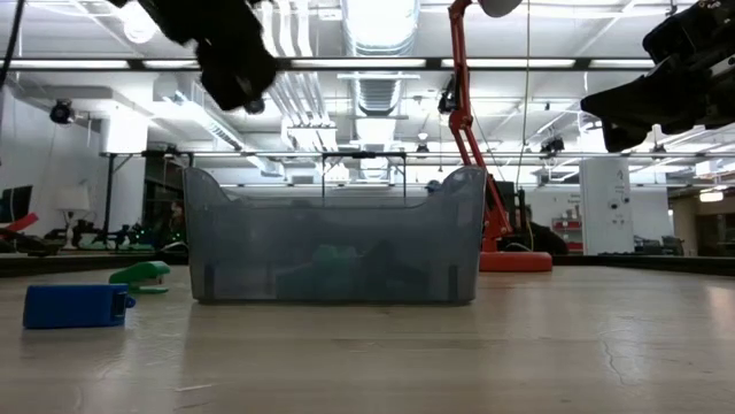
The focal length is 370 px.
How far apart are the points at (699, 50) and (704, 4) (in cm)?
4.0
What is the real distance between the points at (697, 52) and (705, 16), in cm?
3.0
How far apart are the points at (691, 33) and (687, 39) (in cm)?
0.6
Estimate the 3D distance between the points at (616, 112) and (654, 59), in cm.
10.1
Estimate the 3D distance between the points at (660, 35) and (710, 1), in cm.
4.2
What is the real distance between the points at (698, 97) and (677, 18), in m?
0.08
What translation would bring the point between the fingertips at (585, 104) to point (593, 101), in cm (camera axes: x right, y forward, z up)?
0.4, -0.6, 0.0
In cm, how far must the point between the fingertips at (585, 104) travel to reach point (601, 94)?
1.5
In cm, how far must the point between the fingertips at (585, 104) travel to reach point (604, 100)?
1.6
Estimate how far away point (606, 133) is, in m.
0.45
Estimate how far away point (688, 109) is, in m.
0.33
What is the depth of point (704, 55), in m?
0.34
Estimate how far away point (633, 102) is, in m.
0.35
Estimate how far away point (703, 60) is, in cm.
34.0
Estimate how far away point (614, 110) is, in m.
0.35
